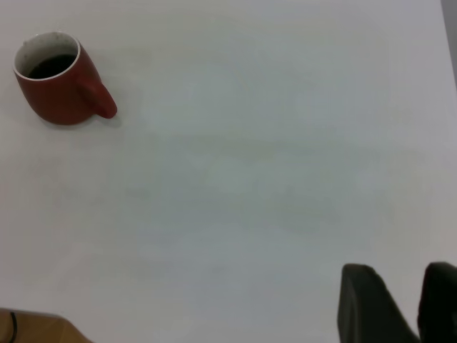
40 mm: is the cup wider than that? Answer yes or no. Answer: Yes
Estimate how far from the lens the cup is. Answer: About 516 mm
